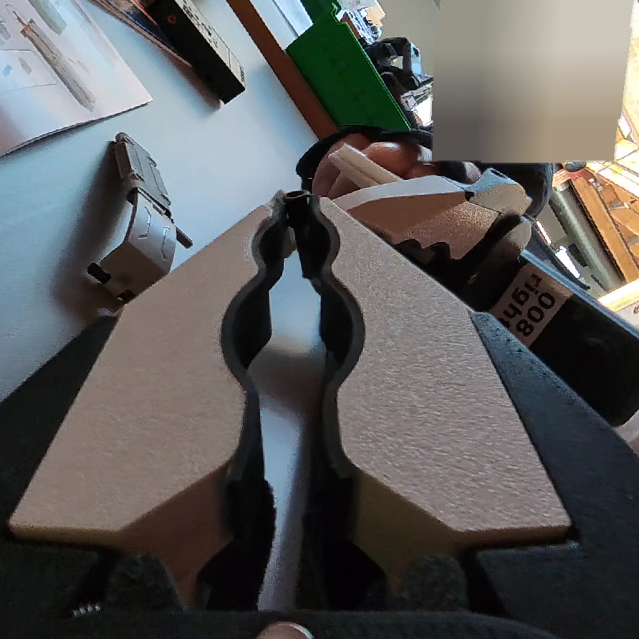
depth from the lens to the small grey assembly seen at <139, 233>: 22.7 cm
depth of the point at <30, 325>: 19.0 cm
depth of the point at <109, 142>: 29.6 cm
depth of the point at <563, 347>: 27.2 cm
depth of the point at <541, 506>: 7.0 cm
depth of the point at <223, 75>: 48.7 cm
